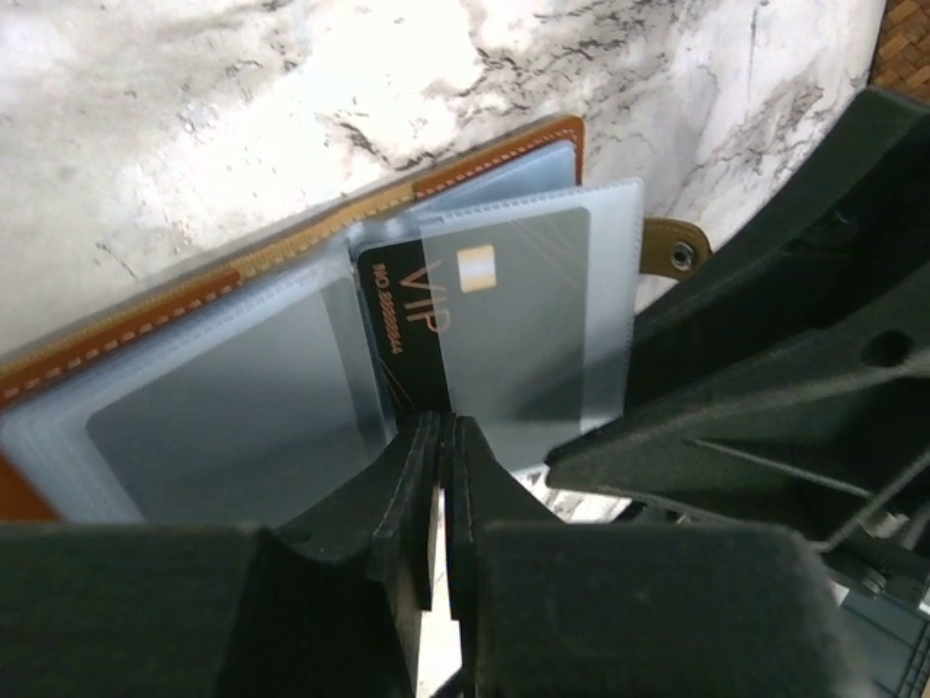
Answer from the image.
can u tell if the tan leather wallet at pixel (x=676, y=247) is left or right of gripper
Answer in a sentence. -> The side of the gripper that the tan leather wallet at pixel (x=676, y=247) is on is the right.
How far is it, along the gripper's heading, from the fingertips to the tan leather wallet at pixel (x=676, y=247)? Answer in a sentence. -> Moving straight along its axis, the tool tip reaches the level of the tan leather wallet at pixel (x=676, y=247) after 6.3 centimeters.
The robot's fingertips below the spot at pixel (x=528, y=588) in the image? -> No.
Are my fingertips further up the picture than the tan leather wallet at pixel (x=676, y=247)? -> No.
